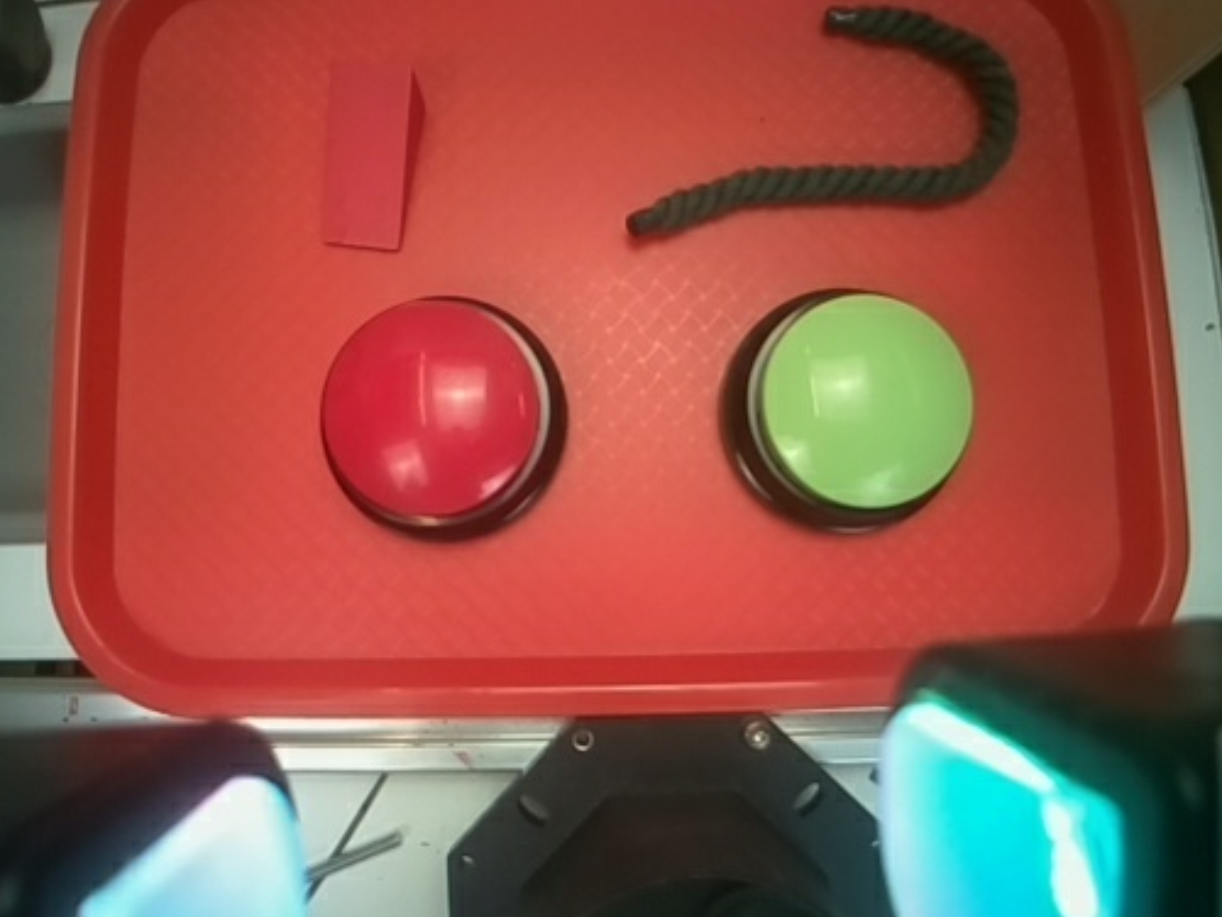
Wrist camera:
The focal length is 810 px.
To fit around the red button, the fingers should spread 80mm.
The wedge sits 301mm from the camera.
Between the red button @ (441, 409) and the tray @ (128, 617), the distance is 145mm.
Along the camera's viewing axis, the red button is 272mm out.
